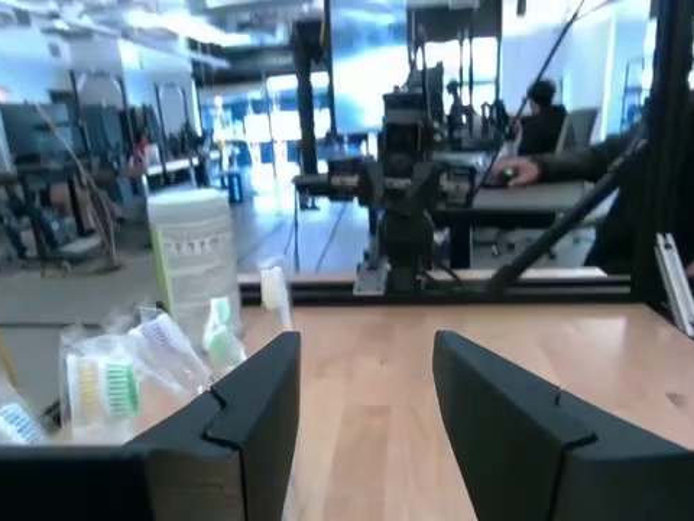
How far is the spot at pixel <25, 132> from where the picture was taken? About 400 centimeters from the camera.
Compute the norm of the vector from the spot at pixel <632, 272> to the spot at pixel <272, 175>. Somewhere around 469 centimeters.
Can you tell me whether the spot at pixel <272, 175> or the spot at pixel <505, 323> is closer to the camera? It looks like the spot at pixel <505, 323> is nearer.
